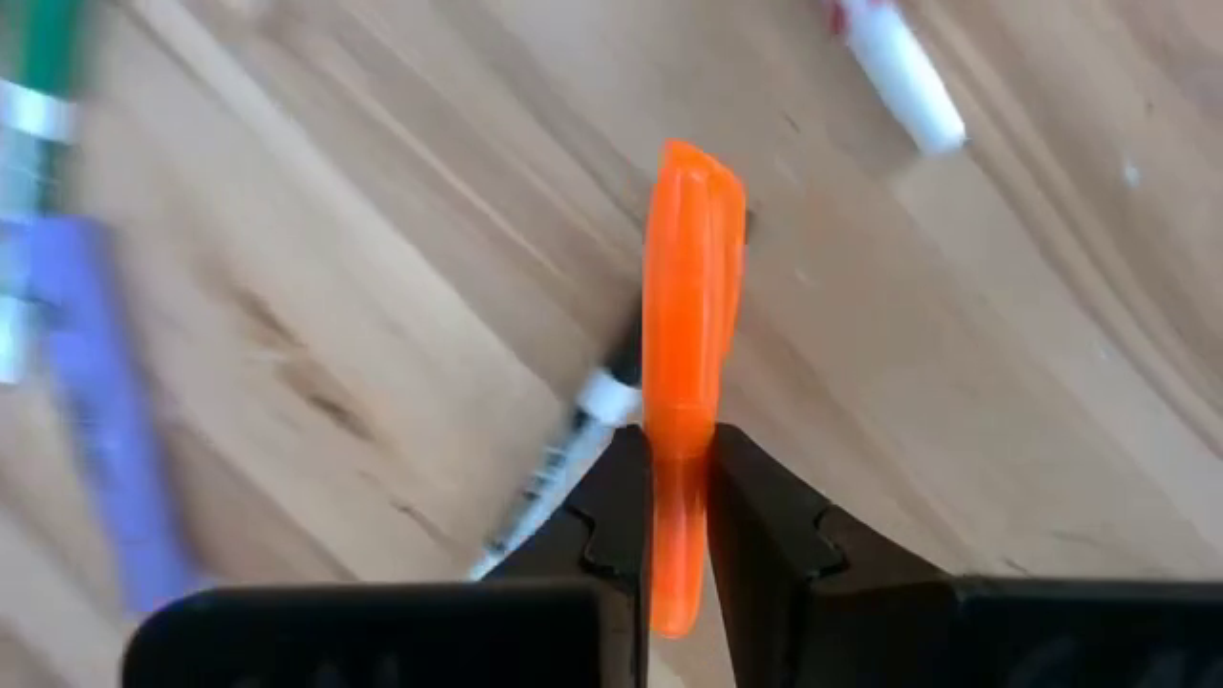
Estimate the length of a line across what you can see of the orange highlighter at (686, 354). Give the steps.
Actual size ≈ 7.9 cm
Endpoints: (668, 635), (700, 150)
Size in the image = sqrt((700 - 668)^2 + (635 - 150)^2) = 486 px
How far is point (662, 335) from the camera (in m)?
0.091
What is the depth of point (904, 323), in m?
0.138
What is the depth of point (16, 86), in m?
0.160
